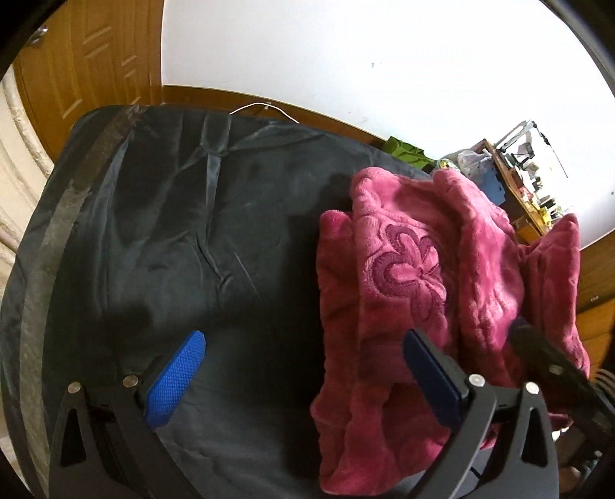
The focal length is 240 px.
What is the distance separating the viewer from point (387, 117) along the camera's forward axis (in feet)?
3.845

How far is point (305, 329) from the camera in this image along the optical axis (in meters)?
0.194

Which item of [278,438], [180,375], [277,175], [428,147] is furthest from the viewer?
[428,147]

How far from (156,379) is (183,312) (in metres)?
0.117

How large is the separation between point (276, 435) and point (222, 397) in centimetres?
5.6

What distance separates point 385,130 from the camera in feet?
4.150

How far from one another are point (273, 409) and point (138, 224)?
7.95 inches

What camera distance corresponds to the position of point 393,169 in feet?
0.970

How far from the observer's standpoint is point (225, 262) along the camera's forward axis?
0.193 metres

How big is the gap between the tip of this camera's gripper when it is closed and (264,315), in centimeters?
6.8

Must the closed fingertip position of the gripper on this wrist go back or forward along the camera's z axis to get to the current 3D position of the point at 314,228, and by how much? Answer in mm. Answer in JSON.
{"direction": "forward", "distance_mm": 96}

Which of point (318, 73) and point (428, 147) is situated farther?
point (428, 147)

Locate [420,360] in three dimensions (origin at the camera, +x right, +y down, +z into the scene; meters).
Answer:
(0.049, 0.045, 0.087)

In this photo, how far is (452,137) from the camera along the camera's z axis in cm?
118.8

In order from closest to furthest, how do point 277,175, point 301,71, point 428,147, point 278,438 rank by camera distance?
point 278,438 → point 277,175 → point 301,71 → point 428,147

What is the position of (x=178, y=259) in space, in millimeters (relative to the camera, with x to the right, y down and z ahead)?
(-110, 3, 184)

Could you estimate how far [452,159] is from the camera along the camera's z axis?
1.334 m

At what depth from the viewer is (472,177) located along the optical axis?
1.265 m

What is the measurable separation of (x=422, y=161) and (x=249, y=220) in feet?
4.999

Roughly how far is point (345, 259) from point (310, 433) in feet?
0.512

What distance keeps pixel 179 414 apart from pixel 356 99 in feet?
4.699

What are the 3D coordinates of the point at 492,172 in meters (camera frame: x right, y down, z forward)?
(1.229, -0.555, 1.139)

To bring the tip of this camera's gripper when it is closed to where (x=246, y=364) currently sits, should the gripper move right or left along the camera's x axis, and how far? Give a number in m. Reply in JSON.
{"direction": "left", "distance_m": 0.048}

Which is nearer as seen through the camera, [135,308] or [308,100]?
[135,308]

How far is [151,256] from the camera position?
17.6 cm

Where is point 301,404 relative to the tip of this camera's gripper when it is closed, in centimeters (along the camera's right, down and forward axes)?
(-0.5, 9.0, 4.0)

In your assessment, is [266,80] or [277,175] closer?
[277,175]
